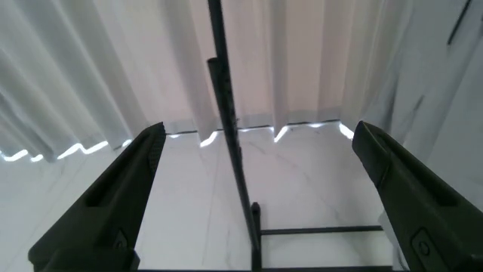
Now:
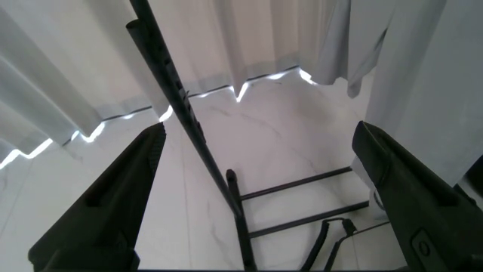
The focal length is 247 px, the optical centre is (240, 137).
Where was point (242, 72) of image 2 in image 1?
[284, 116]
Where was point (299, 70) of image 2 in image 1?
[339, 124]
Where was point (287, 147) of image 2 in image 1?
[316, 194]
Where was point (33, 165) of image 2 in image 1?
[87, 160]
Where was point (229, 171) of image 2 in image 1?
[254, 203]
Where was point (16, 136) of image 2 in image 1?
[83, 133]
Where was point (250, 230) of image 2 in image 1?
[263, 266]
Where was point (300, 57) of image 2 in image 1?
[342, 111]
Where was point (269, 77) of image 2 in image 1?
[309, 125]
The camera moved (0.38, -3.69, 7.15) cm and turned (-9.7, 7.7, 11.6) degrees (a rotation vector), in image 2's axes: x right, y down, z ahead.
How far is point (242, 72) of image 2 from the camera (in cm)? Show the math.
Same point in image 1: (284, 116)
Lens distortion: small
With the camera's turn undone = (284, 116) rotated by (9.7, -7.7, -11.6) degrees = (242, 68)
Shift in y = 68 − 72 = -4 px, too small to triangulate
Depth ≈ 126.6 cm
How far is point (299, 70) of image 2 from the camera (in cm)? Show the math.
Same point in image 1: (339, 124)
Lens distortion: small
With the camera's turn undone = (339, 124) rotated by (9.7, -7.7, -11.6) degrees = (296, 67)
Shift in x = 296 − 299 = -3 px, too small to triangulate
Depth ≈ 130.3 cm
